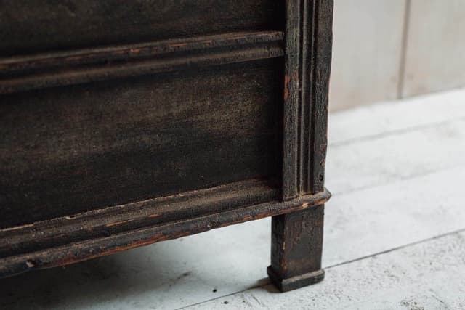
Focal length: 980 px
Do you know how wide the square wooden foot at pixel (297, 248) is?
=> 0.2 ft.
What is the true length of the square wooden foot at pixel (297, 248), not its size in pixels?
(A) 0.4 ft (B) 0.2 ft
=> A
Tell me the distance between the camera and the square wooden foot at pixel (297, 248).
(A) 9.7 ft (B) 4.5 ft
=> B
